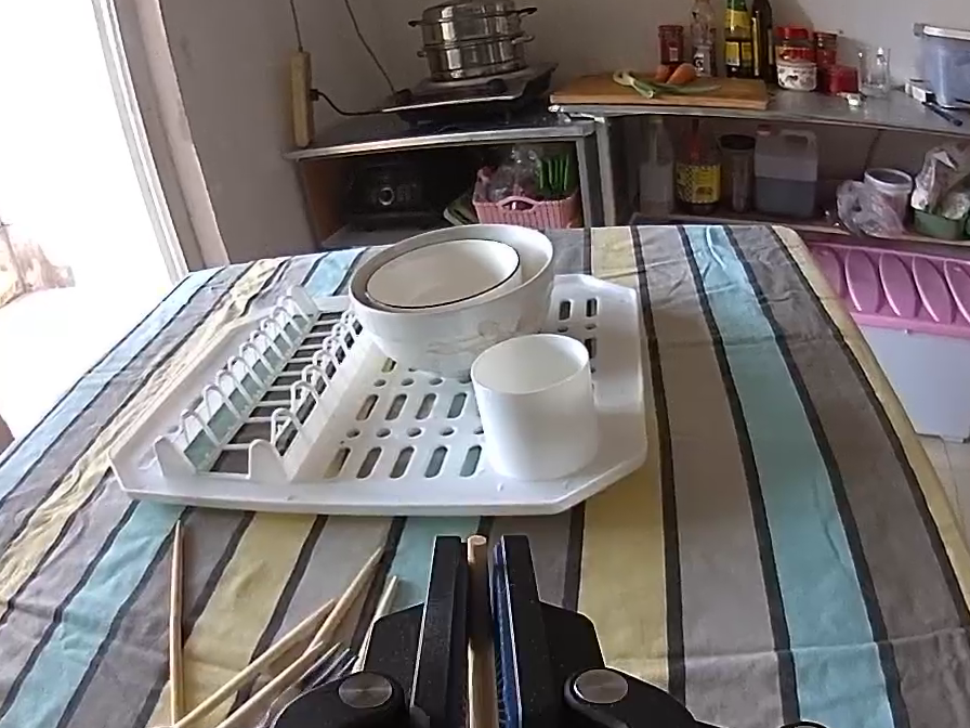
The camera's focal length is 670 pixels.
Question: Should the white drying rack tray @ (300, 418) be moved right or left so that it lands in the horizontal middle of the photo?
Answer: right

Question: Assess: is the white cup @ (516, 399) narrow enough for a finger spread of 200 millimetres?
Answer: Yep

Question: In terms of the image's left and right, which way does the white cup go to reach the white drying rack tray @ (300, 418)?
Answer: left

